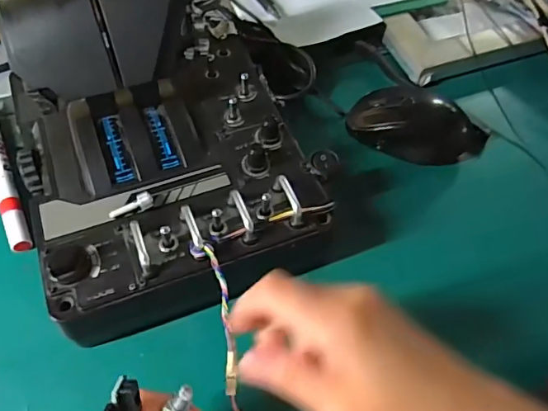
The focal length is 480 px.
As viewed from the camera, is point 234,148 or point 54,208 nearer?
point 54,208

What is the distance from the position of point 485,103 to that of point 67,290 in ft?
1.25

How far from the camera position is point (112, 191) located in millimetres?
314

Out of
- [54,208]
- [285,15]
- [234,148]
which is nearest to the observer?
[54,208]

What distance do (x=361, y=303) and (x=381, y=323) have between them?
0.037 ft

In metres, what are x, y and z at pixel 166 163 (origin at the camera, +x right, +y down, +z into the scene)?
(-0.074, -0.029, 0.325)

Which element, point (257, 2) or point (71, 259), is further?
point (257, 2)

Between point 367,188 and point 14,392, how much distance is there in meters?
0.29

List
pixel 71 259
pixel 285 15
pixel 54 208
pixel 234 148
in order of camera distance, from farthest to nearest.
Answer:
pixel 285 15, pixel 234 148, pixel 54 208, pixel 71 259

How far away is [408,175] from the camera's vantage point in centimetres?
40.1

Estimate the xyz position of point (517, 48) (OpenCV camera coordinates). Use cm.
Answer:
(23.1, -15.0, 46.2)

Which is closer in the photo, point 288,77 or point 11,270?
point 11,270

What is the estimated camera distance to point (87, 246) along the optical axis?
11.23 inches

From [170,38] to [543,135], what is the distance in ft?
1.07

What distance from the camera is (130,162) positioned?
32.0 cm

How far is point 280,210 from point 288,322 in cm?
11.4

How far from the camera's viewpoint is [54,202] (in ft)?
1.00

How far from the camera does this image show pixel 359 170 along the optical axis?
0.40m

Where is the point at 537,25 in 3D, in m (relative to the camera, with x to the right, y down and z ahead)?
(0.251, -0.172, 0.464)

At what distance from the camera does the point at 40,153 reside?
0.33 metres

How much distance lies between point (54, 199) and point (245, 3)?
0.28m

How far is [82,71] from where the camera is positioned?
12.16 inches

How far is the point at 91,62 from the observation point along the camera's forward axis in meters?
0.31
